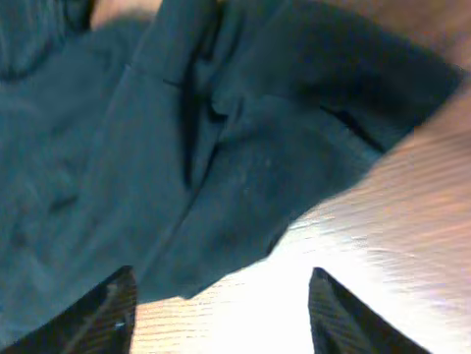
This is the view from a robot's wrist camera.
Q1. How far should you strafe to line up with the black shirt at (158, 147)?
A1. 1.8in left.

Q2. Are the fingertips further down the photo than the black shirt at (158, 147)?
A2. Yes.

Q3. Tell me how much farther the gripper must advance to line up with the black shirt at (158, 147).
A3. 5.2in more.

